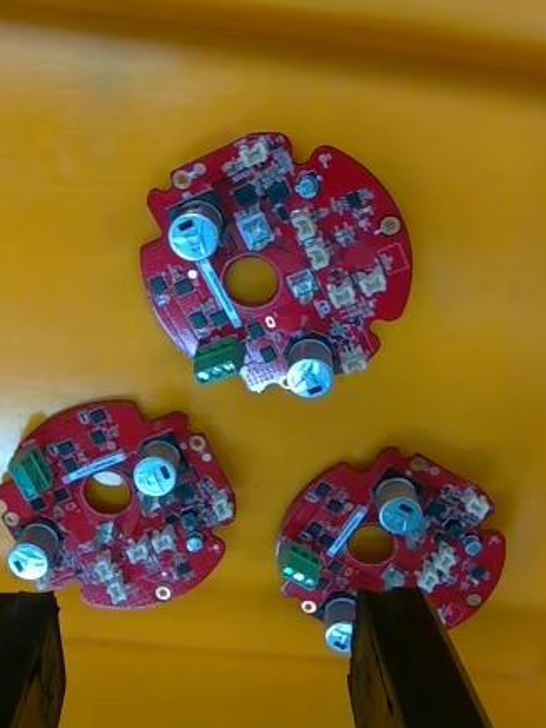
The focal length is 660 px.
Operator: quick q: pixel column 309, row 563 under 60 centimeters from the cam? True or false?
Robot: true
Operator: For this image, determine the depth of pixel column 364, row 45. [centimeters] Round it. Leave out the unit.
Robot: 20
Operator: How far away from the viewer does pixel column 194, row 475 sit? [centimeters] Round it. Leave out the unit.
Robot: 26
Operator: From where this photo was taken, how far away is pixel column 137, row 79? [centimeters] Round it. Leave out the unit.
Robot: 20
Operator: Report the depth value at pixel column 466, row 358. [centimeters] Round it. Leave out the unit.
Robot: 26
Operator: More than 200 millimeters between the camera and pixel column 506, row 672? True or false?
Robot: true
